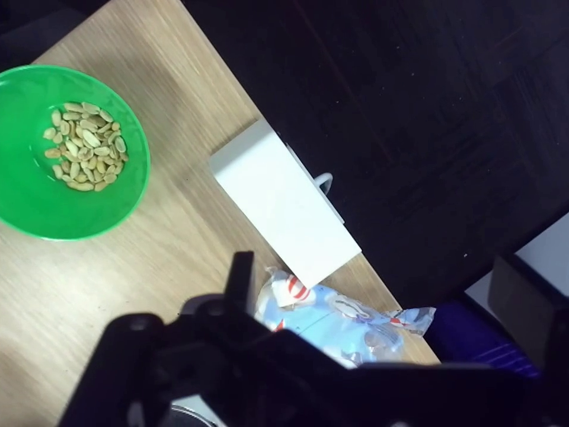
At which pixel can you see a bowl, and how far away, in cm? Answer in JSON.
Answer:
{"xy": [4, 150], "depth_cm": 41.7}

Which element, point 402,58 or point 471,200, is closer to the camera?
point 402,58

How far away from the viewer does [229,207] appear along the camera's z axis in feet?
1.648

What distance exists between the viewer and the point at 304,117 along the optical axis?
1245 mm

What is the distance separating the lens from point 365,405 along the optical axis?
73 millimetres

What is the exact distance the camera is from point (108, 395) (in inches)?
3.34

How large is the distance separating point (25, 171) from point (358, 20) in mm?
1005

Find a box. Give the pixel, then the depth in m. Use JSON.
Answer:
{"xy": [284, 199], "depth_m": 0.449}

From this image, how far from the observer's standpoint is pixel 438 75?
1268mm

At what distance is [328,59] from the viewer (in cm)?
120.6

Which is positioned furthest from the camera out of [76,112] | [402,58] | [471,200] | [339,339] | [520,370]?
[471,200]

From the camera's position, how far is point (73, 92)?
0.418 metres

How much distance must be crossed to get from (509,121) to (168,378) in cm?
147.6

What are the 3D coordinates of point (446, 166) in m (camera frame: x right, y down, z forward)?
(0.511, -0.148, 1.360)

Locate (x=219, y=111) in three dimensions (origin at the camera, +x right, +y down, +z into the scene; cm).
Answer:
(-6.9, -10.8, 46.3)

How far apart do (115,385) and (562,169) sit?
1667 millimetres

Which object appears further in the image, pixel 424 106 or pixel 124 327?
pixel 424 106

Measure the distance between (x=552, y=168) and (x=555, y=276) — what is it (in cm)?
37.9

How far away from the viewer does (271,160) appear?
1.418ft
